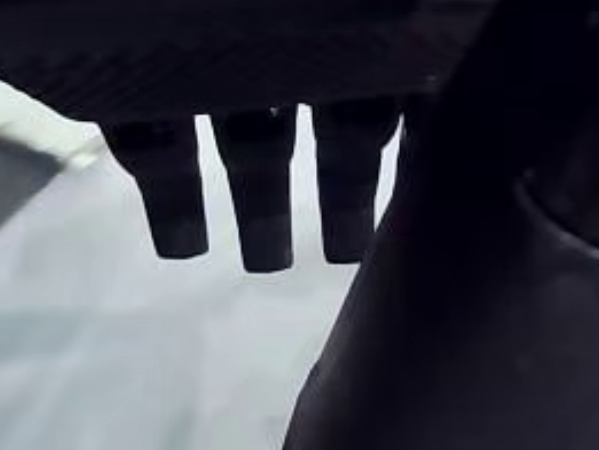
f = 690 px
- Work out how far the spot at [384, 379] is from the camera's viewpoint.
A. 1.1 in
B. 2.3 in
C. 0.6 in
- B
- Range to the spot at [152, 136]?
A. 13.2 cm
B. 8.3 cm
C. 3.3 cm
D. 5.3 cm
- A
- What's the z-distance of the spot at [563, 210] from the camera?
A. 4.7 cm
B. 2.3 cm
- A
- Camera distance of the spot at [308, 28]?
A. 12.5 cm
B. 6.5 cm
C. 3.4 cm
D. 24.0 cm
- B
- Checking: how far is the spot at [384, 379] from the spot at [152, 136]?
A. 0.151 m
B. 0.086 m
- B
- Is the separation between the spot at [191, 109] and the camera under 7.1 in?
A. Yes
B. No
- A
